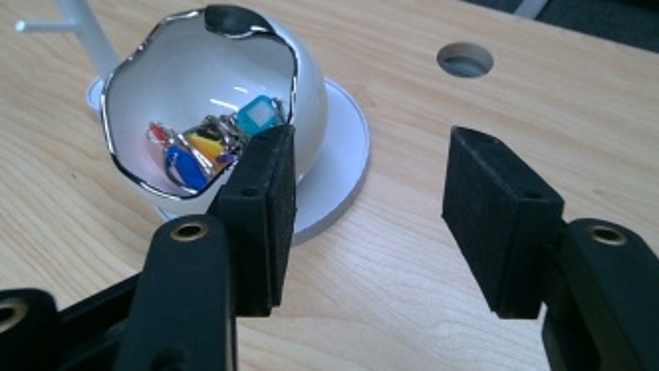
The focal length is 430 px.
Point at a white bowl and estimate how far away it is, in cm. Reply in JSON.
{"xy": [219, 56], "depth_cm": 30.0}
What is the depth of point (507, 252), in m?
0.08
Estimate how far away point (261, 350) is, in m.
0.24
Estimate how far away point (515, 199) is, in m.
0.07
